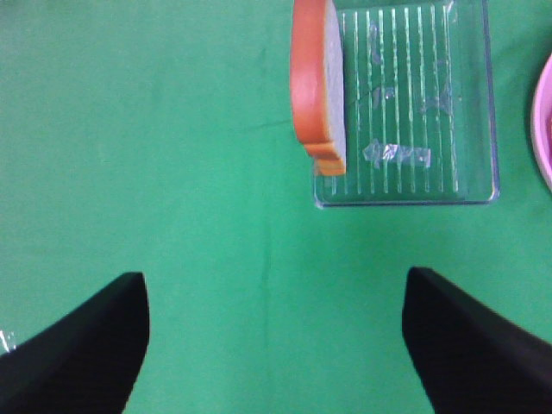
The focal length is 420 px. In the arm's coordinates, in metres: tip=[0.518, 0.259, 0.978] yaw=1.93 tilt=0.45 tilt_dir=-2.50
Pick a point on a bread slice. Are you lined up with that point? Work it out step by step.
Bread slice: at (316, 53)
Where the gripper would land: (306, 243)
Gap right in the picture ~ 0.009 m
Gap up in the picture ~ 0.118 m
Picture right, in the arm's axes = (cos(yaw), sin(yaw)) = (cos(1.93), sin(1.93)) = (-0.352, 0.936)
Picture up, in the arm's axes = (-sin(yaw), cos(yaw)) = (-0.936, -0.352)
Move = gap right * picture right + gap up * picture up = 0.009 * (-0.352, 0.936) + 0.118 * (-0.936, -0.352) = (-0.114, -0.033) m
New position = tip + move = (0.518, 0.259) + (-0.114, -0.033) = (0.404, 0.226) m
Distance to move = sqrt((-0.114)**2 + (-0.033)**2) = 0.119 m
Lined up (within 0.02 m)? 0.119 >= 0.02, so no
